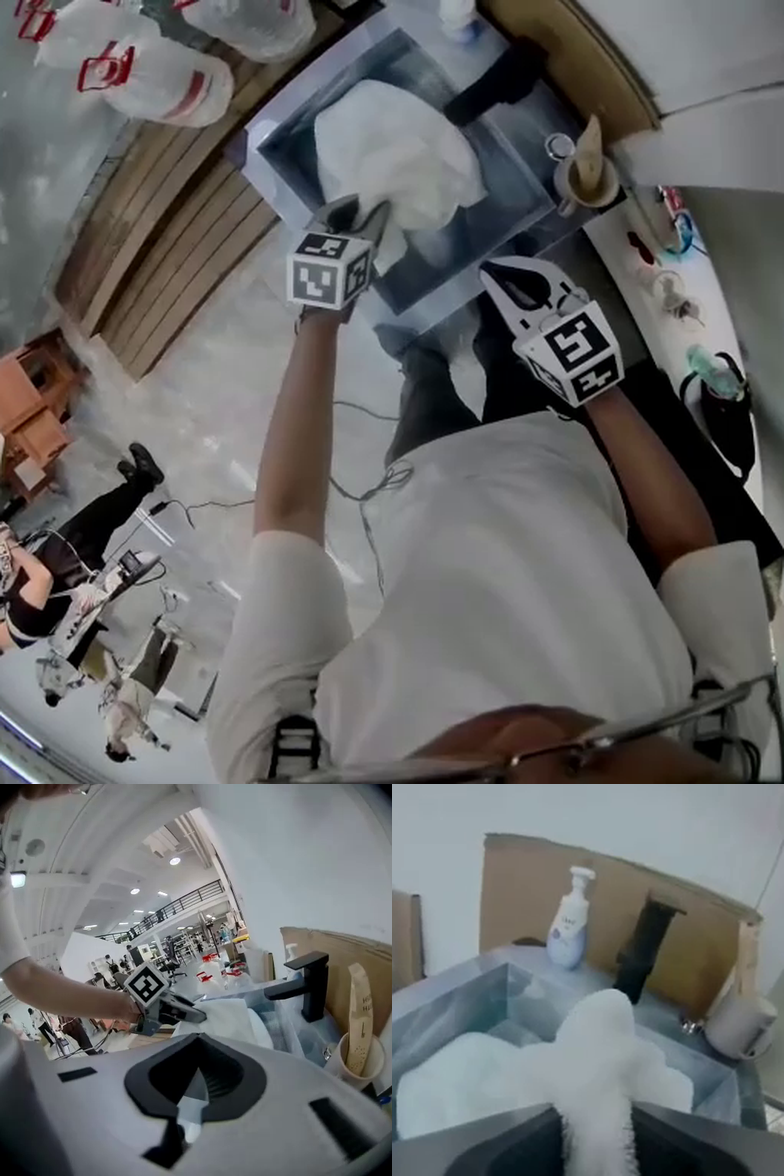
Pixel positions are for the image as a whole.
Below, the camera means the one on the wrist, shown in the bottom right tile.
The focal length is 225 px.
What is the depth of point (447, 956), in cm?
73.0
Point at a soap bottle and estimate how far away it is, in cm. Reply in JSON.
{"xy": [572, 922], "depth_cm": 36.1}
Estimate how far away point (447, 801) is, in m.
0.472
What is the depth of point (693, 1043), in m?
0.323
